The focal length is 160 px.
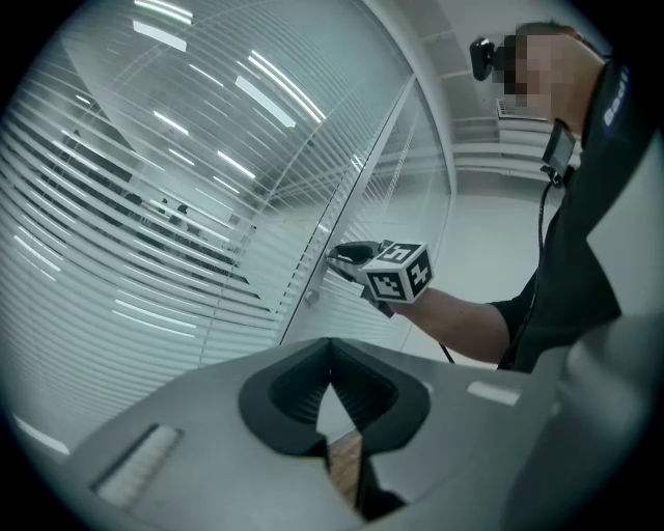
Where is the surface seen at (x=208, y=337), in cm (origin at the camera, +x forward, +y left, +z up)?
(23.7, 24.1, -14.1)

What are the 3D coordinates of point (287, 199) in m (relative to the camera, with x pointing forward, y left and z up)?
(0.298, 0.092, 0.132)

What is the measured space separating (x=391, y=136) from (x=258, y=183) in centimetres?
48.8

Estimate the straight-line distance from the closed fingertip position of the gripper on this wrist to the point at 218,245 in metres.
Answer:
0.256

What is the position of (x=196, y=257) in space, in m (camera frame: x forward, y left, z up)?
(0.212, 0.228, 0.011)

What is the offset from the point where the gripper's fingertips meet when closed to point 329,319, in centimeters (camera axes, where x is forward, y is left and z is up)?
(30.9, 1.9, -10.1)

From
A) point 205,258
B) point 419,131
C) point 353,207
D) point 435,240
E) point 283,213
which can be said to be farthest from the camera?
point 435,240

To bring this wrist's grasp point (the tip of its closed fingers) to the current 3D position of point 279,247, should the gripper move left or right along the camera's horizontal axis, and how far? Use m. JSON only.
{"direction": "left", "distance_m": 0.118}

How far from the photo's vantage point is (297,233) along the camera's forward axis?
327 millimetres

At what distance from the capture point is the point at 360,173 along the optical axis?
384mm

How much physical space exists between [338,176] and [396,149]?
0.300 m

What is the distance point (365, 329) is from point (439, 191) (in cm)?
88.0

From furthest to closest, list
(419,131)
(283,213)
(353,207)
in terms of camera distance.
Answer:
(419,131)
(353,207)
(283,213)

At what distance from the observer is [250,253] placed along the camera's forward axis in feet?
0.901

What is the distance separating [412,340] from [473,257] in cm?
68.2

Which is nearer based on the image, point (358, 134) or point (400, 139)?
point (358, 134)

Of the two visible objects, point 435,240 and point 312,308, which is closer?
point 312,308

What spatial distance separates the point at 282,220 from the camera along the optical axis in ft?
0.988

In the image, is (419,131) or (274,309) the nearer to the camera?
(274,309)

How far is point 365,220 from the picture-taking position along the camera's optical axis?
17.03 inches

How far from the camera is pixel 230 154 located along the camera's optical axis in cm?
20.7

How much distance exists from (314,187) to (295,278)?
210mm

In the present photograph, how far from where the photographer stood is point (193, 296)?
0.216 m

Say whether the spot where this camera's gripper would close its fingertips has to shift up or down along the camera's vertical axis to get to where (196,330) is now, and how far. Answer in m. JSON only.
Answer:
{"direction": "down", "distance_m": 0.069}

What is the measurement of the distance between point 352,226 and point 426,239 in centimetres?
55.8

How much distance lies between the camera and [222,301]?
0.831 ft

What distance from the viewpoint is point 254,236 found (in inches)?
10.77
